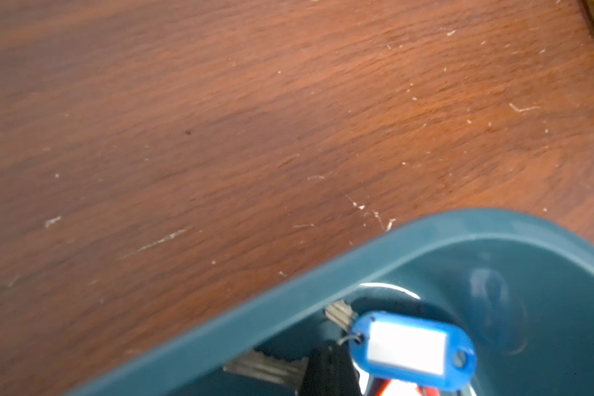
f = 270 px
Q1. how long is the blue-tagged key at pixel (405, 348) actually, not in the image
[mm]
A1. 41 millimeters

